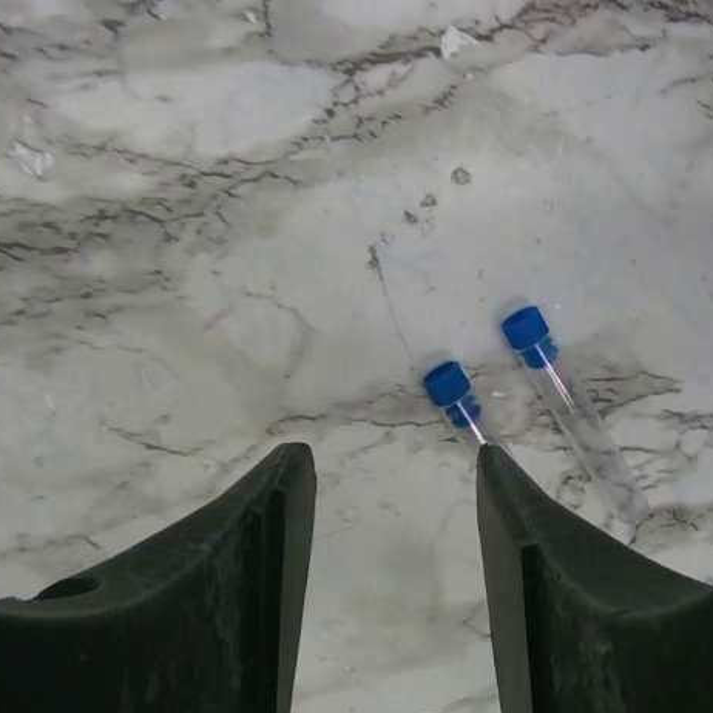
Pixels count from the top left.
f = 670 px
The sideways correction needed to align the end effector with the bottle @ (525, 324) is 0.038 metres right.
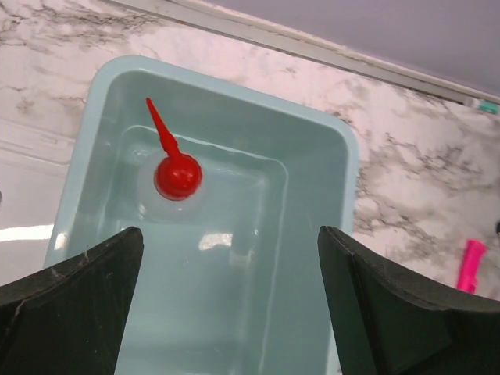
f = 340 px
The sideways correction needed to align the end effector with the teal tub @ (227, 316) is 0.015 metres left.
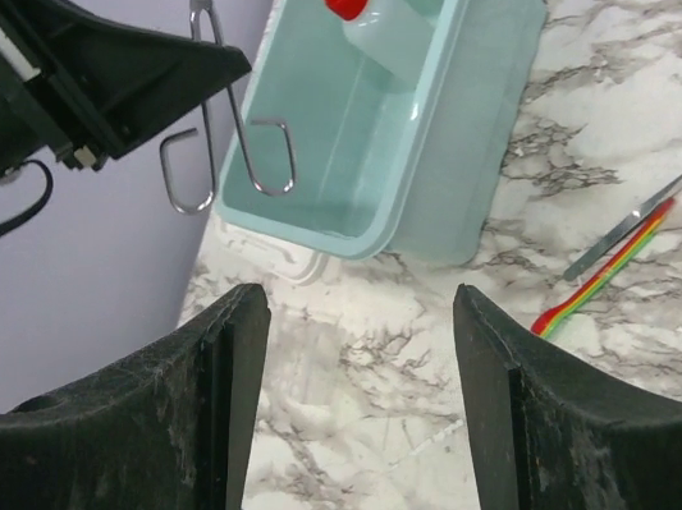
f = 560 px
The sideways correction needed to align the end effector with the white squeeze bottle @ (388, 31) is 0.015 metres right.
